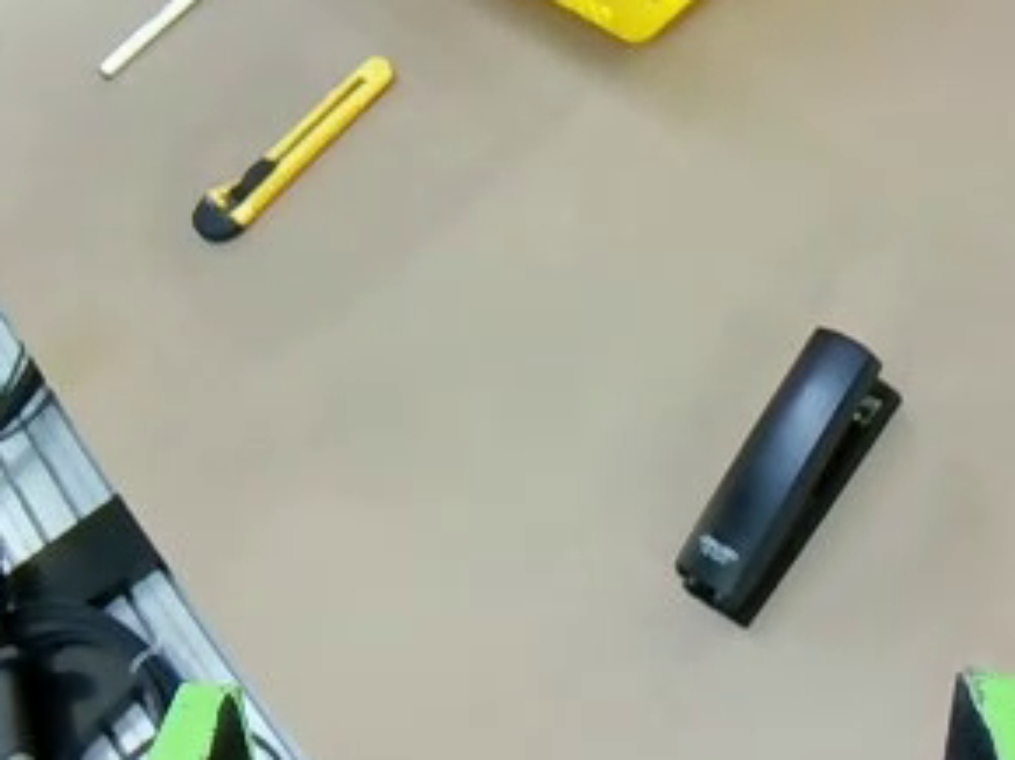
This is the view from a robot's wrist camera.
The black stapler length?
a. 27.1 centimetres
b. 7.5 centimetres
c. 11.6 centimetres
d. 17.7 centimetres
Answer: c
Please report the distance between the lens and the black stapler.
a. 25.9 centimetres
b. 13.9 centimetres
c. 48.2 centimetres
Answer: c
